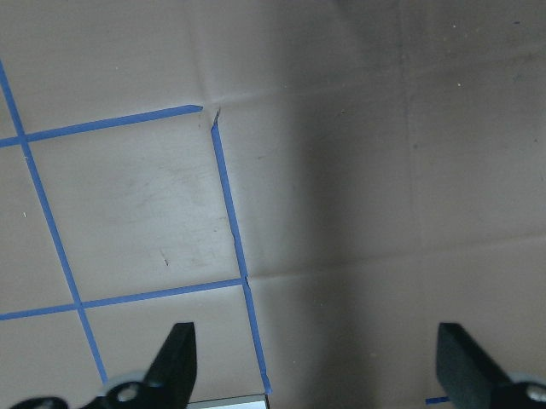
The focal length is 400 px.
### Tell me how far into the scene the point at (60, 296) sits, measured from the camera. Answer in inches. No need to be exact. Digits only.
22

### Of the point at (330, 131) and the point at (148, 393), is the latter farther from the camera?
No

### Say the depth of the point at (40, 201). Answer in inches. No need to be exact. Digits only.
20

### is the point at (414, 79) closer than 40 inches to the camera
Yes

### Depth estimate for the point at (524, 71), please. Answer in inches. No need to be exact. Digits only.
18

